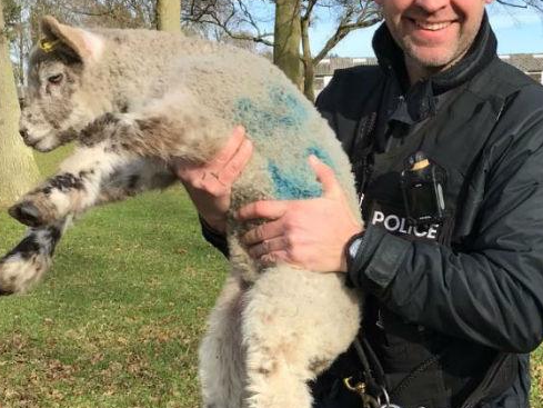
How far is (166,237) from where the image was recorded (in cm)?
1511

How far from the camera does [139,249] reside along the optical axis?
14091 millimetres

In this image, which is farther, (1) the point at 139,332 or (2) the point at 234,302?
(1) the point at 139,332

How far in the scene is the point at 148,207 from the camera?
1841cm

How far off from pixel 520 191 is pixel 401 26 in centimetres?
72

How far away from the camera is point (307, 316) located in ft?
8.57

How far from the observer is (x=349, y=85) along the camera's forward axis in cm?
311

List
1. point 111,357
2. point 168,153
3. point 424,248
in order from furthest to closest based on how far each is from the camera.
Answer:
point 111,357
point 168,153
point 424,248

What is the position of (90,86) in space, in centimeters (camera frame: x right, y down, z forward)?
(-83, -54, 335)

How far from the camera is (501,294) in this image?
7.19 feet

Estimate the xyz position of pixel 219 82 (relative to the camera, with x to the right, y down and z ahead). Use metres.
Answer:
(-0.21, -0.49, 2.92)

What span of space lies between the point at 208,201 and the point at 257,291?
400mm

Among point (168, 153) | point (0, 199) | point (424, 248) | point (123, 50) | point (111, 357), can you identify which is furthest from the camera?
point (0, 199)

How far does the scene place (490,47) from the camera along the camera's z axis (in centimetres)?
255

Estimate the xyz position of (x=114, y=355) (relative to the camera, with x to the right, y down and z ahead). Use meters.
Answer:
(-1.90, 1.83, 9.05)

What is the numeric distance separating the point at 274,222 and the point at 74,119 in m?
1.25

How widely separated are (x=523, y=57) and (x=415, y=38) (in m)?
19.3

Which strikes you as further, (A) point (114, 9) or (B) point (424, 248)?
(A) point (114, 9)

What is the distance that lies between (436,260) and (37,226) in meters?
1.44

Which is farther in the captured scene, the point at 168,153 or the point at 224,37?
the point at 224,37

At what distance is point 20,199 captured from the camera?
2.64 meters

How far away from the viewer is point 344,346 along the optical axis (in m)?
2.66

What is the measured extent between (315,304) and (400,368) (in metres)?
0.36
